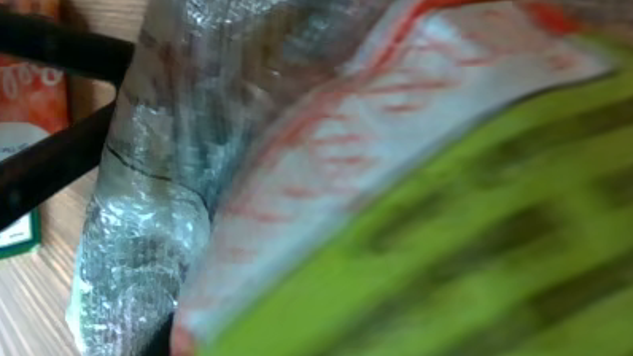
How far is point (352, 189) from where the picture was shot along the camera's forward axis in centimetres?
6.8

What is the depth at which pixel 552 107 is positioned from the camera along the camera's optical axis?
6.5cm

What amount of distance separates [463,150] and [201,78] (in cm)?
4.8

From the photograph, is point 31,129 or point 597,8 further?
point 31,129

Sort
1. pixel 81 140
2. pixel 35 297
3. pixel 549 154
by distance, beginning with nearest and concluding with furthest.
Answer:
pixel 549 154, pixel 81 140, pixel 35 297

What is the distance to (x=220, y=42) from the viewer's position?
0.087m

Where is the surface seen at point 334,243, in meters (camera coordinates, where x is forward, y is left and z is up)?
(0.066, -0.002, -0.008)

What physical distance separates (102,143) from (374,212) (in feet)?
0.258

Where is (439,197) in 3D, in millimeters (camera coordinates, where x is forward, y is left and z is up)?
(64, -14, -2)

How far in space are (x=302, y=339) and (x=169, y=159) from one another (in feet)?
0.160

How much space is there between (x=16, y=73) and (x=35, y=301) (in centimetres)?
14.1

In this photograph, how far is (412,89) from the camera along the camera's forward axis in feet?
0.231

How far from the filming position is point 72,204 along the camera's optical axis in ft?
0.643

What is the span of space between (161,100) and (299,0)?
33mm

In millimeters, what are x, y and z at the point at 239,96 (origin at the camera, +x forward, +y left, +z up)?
(88, 13, 14)

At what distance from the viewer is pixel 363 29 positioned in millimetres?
78

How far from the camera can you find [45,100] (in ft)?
0.569

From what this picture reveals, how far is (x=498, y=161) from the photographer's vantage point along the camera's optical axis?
0.063 meters

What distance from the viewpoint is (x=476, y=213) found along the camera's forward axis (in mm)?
63

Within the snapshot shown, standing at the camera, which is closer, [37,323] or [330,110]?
[330,110]

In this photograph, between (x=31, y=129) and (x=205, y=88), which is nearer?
(x=205, y=88)

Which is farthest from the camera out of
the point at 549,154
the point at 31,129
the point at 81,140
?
the point at 31,129
